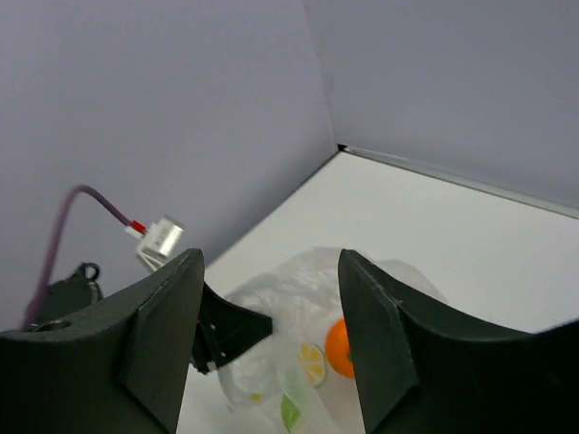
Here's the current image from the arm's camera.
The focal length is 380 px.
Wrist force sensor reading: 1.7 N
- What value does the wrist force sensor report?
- 1.7 N
- Checking alignment with the point at [338, 346]: does the arm go left or right? Reply in plain English.
- Should be right.
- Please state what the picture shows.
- The picture shows two dark gripper fingers in front of a translucent bag with orange, yellow and green colouring, with another black gripper-like device nearby on a white surface.
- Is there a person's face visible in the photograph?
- No, there is no person's face visible in the photograph.
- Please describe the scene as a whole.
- Two dark gripper fingers extend into the foreground over a white surface bordered by plain grey walls. Between and beyond them lies a crumpled, translucent bag with patches of orange, yellow and green. On the left, a black and white mechanical device with a cable reaches towards the bag.
- How far in the gripper's pointing direction does the point at [338, 346] lie beyond the fingertips? Reply in plain English.
- 3.7 inches in the pointing direction.
